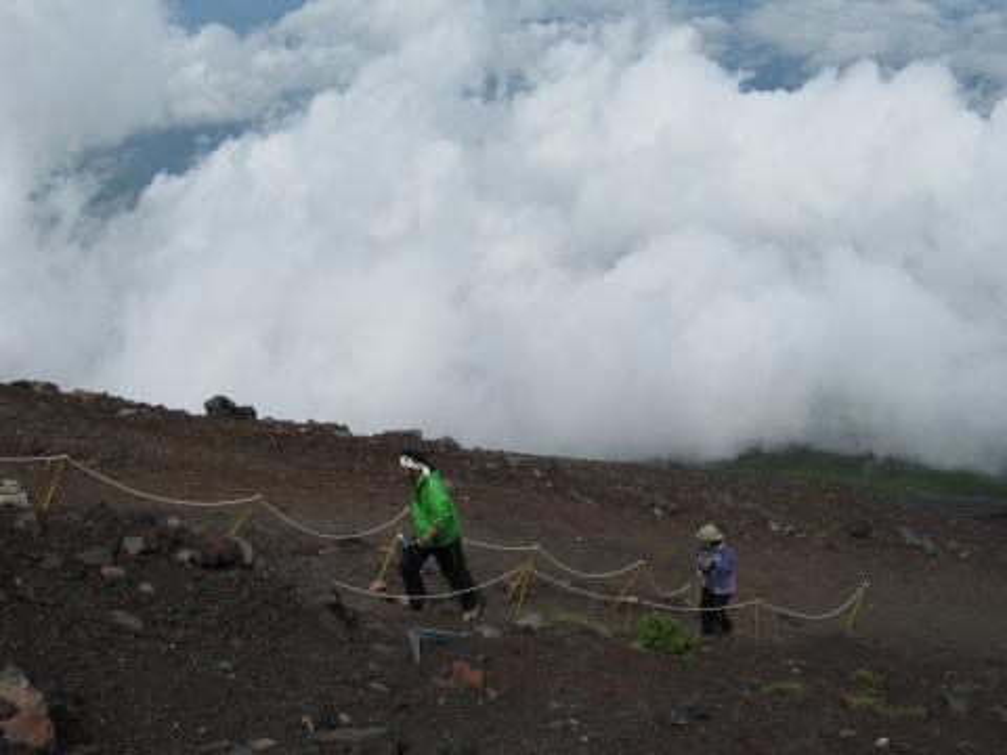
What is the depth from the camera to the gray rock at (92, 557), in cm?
1283.6
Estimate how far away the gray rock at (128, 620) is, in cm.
1176.6
